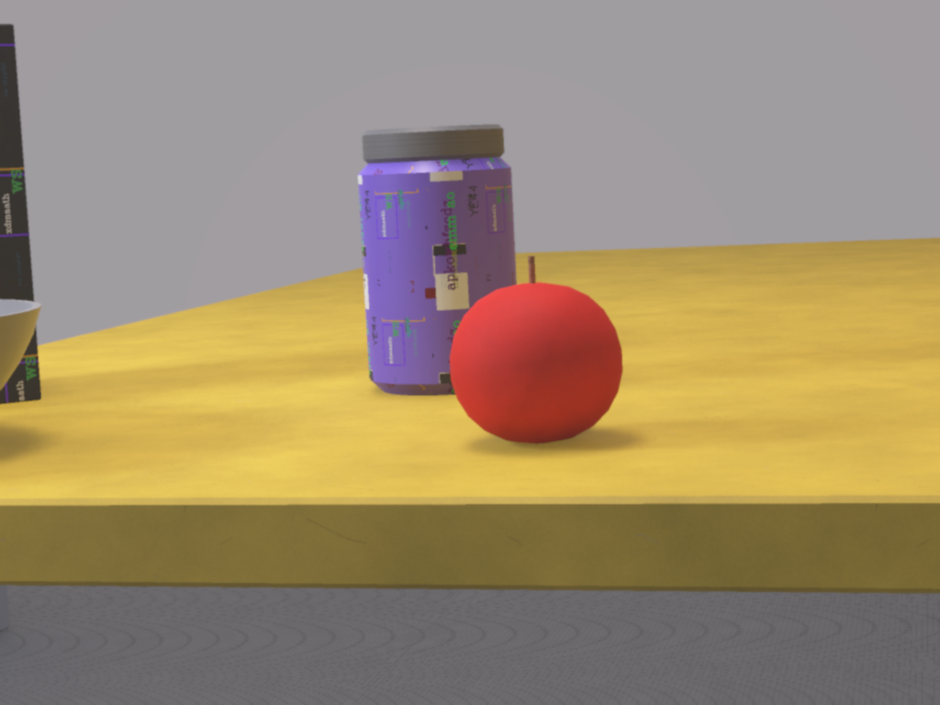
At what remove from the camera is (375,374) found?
2.790ft

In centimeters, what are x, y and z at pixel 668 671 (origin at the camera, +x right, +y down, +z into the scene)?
(36.0, 57.9, 335.8)

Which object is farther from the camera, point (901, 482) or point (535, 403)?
point (535, 403)

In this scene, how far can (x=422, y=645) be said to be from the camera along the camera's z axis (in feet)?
11.873

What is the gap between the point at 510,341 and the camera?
65.8 cm

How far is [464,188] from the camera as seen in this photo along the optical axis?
0.825 m

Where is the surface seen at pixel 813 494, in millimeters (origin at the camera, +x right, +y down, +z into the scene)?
(104, 43, 562)

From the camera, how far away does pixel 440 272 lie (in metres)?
0.826

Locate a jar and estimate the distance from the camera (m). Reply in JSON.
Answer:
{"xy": [430, 245], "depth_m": 0.825}

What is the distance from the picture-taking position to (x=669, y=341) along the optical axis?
101.7 cm

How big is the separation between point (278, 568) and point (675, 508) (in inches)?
5.19

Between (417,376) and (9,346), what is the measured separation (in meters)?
0.193

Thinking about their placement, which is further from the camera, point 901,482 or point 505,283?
point 505,283

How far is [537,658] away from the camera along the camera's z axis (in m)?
3.486

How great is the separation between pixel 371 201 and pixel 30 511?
0.269 m

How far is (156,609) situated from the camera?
13.223 ft

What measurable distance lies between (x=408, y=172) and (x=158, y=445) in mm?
178

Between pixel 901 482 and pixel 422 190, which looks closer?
pixel 901 482
